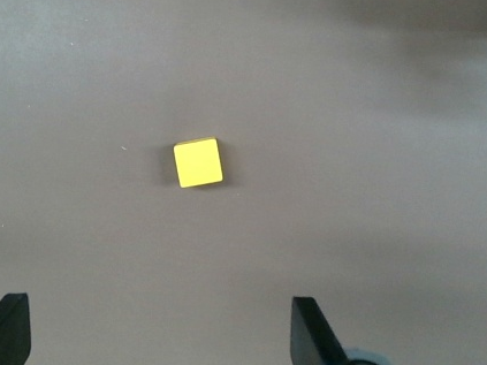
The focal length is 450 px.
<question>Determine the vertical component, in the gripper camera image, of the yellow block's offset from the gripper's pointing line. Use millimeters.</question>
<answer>8 millimetres up.</answer>
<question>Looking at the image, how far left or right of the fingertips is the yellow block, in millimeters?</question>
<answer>18 millimetres right.</answer>
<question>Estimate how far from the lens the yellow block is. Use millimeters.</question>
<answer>511 millimetres.</answer>
